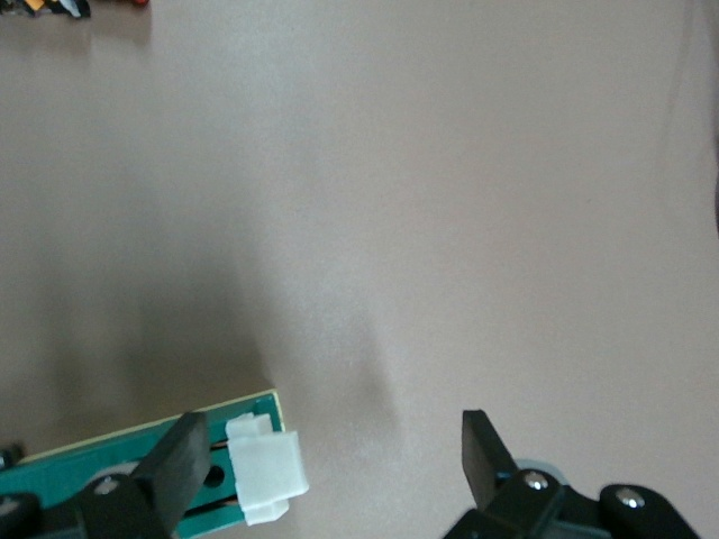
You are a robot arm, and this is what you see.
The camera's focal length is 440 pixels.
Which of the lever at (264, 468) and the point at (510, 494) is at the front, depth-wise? Of the lever at (264, 468) and the point at (510, 494), the one in front from the camera's view is the point at (510, 494).
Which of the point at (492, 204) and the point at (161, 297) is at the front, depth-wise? Of the point at (492, 204) and the point at (161, 297), the one in front from the camera's view is the point at (161, 297).
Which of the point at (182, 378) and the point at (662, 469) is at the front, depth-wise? Of the point at (182, 378) and the point at (662, 469), the one in front from the camera's view is the point at (182, 378).
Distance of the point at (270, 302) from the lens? In this image, the depth of the point at (270, 302) is roughly 23.1 centimeters.
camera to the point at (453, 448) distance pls The point at (453, 448) is at a depth of 23.9 centimeters.
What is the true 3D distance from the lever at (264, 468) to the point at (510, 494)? The estimated distance from the point at (510, 494) to the lever at (264, 468) is 9.7 centimeters.
